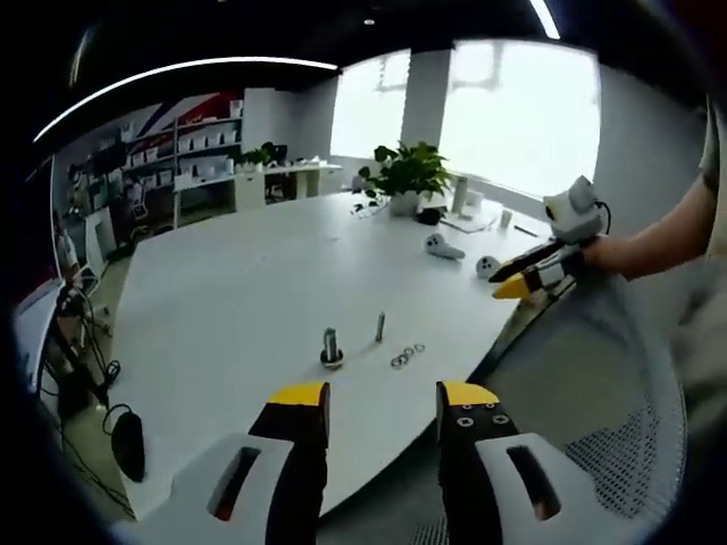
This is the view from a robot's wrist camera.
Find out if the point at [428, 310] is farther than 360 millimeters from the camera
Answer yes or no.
yes
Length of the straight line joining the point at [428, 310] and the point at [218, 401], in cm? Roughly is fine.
43 centimeters
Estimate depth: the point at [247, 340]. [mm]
369 millimeters
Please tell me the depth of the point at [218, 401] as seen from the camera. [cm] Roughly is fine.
25 centimeters
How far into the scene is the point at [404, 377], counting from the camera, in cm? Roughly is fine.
35 centimeters
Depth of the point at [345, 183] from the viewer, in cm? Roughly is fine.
400 centimeters
